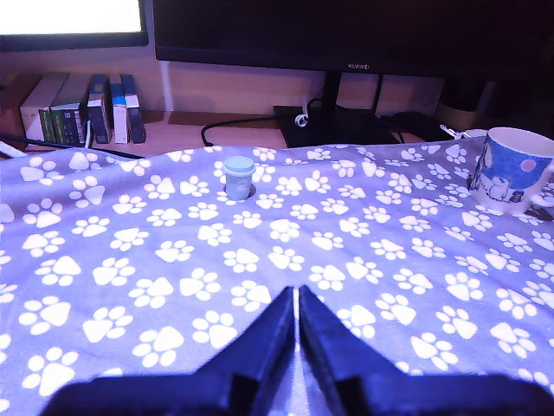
the spot at pixel <241, 38> distance from viewpoint:
19.7in.
which farther the spot at pixel <475, 261> vs the spot at pixel <9, 18>:
The spot at pixel <9, 18>.
the spot at pixel <212, 215> depth value:
14.3in.
d(the spot at pixel <454, 267>, the spot at pixel <384, 18>):
13.7in.
depth at the spot at pixel <449, 266>:
13.7in.
range to the spot at pixel <384, 18>:
20.3in.
the spot at pixel <454, 267> distance to camera:
13.7in.
